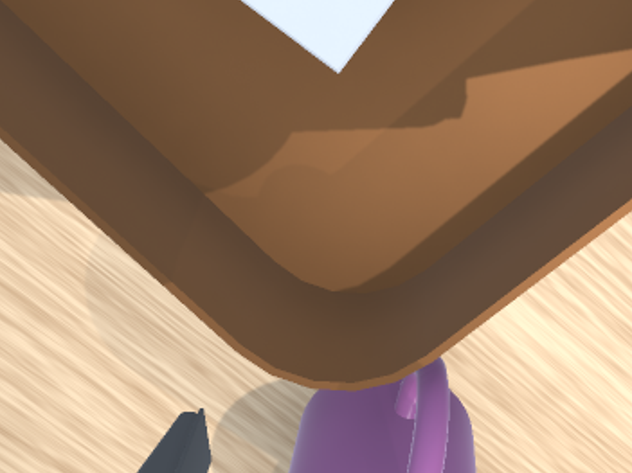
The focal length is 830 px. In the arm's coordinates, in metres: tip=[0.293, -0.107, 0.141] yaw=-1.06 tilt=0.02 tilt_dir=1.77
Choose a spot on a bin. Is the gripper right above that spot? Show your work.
Bin: pixel (442, 117)
Spot straight below the gripper: (428, 146)
Error right in the picture ≈ 0.005 m
Error up in the picture ≈ 0.010 m
Picture right, in the arm's axes = (cos(yaw), sin(yaw)) = (cos(-1.06), sin(-1.06)) = (0.489, -0.872)
Picture up, in the arm's axes = (-sin(yaw), cos(yaw)) = (0.872, 0.489)
Move = error right * picture right + error up * picture up = 0.005 * (0.489, -0.872) + 0.010 * (0.872, 0.489) = (0.011, 0.001) m
Target = tip + move = (0.293, -0.107) + (0.011, 0.001) = (0.304, -0.106) m
Distance to move = sqrt(0.011^2 + 0.001^2) = 0.011 m
Lined up (within 0.02 m)? 0.011 < 0.02, so yes
